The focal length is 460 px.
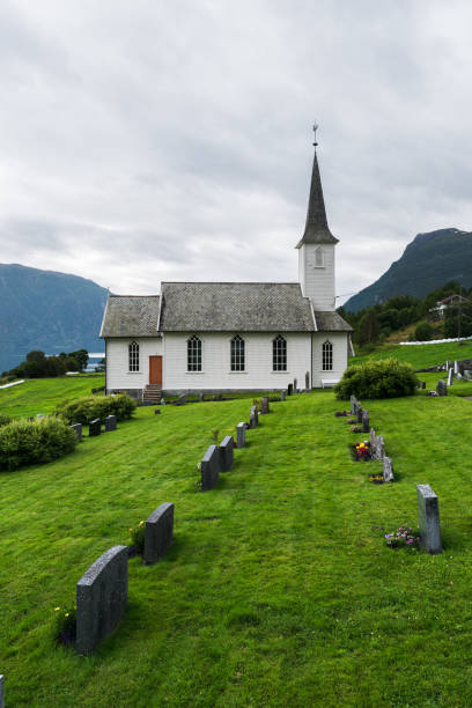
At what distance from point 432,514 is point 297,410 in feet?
48.6

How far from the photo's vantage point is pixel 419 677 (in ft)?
14.7

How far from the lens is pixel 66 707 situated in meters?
4.42

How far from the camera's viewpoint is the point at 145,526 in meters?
7.50

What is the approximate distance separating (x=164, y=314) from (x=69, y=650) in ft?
100

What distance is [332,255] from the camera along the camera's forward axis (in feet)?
123

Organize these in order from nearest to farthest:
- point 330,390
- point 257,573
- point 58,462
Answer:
point 257,573
point 58,462
point 330,390

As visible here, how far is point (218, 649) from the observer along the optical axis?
5.09 meters

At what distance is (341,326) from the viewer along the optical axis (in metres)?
35.2

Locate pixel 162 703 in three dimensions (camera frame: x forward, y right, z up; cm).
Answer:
(443, -71, -337)

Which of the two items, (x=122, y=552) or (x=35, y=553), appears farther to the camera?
(x=35, y=553)

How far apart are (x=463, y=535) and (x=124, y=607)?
204 inches

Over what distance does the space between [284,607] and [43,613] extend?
3.10m

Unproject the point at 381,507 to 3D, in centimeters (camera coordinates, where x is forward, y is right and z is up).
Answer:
(867, 274, -289)

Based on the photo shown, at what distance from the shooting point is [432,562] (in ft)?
21.3

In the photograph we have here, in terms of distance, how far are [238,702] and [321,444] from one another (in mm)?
10374

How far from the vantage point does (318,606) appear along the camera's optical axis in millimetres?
5691

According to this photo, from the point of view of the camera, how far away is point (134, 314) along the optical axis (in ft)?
121

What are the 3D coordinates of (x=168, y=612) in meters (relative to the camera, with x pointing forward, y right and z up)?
(5.84, -0.86, -3.28)

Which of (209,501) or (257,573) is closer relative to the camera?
(257,573)

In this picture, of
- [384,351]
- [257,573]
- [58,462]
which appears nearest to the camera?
[257,573]

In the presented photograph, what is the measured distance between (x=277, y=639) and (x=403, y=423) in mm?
12455
